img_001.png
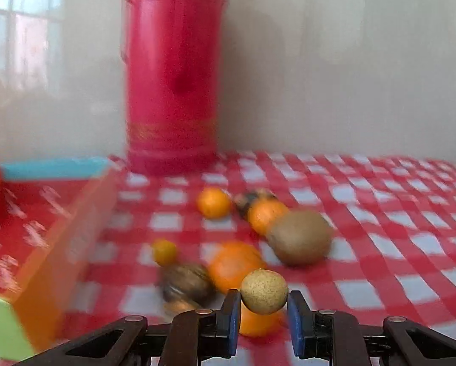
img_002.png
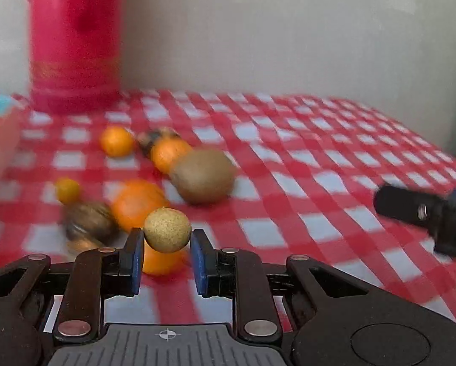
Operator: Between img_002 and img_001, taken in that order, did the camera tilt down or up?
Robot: Up.
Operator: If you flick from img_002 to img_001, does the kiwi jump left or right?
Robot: Right.
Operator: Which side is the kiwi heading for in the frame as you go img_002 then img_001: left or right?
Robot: Right.
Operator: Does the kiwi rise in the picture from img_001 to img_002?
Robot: Yes.
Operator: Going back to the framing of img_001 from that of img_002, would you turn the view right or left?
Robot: Left.
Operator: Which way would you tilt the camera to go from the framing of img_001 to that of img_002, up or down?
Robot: Down.
